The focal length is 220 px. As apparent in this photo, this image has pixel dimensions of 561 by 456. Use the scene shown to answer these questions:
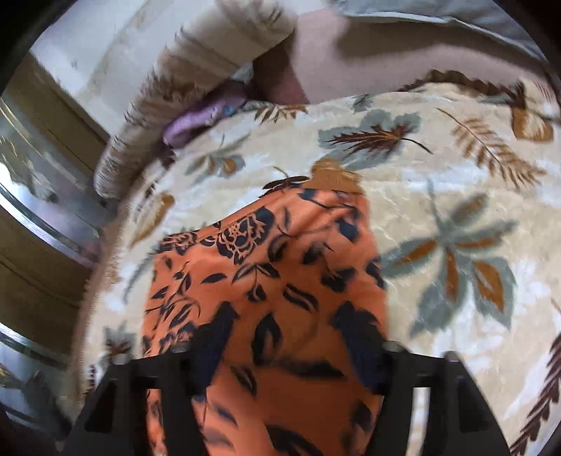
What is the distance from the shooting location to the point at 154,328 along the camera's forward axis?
0.619 feet

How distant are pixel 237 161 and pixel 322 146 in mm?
150

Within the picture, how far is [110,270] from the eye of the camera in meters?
0.409

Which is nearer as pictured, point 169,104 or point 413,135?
point 413,135

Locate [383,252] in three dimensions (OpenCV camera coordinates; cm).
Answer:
(8.9, 0.4, 18.1)

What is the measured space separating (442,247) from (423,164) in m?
0.106

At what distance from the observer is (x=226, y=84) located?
352 mm

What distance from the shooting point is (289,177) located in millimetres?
273

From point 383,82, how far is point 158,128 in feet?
1.502

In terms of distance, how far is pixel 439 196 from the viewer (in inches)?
6.87

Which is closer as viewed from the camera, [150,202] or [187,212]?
[187,212]

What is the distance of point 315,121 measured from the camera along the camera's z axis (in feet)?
1.022

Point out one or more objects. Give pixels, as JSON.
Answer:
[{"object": "grey pillow", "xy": [438, 10]}, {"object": "garment", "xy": [280, 266]}]

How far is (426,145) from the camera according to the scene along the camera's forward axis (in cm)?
20.7

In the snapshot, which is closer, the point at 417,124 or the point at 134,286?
the point at 417,124

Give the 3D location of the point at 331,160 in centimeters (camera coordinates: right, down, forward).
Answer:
(6.1, -11.2, 25.8)

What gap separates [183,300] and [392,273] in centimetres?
19.3

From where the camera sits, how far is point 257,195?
0.911ft
